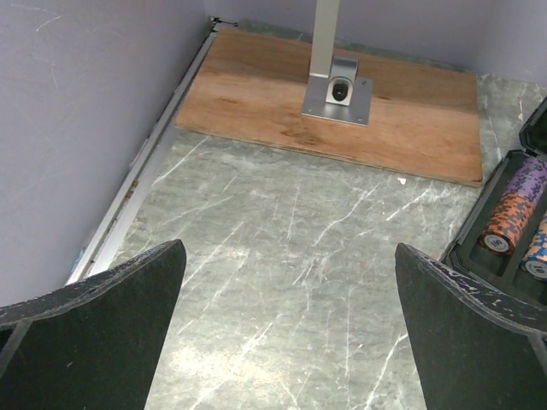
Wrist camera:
A straight line from the surface at (315, 389) to the surface at (393, 85) would be 45 cm long.
Measured from the camera, the surface at (228, 49) is 61 cm away.
Measured from the camera, the surface at (22, 313) is 8 cm away.
The surface at (393, 85) lies at roughly 57 cm from the camera.
The surface at (262, 274) sits 44 cm from the camera.
